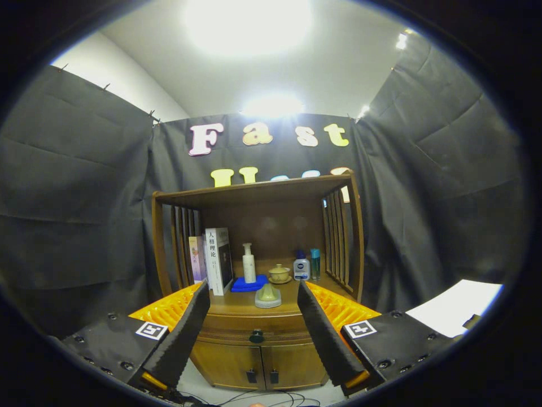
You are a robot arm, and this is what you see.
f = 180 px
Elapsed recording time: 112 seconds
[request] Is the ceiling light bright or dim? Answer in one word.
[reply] Bright
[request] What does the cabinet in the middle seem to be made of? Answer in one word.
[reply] Wood
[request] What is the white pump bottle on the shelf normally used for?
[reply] Dispensing liquid
[request] Of the two, pixel (224, 294) and the wooden cabinet @ (254, 339), which is closest to the camera?
[reply] the wooden cabinet @ (254, 339)
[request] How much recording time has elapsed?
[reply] The elapsed recording time is 112 seconds.
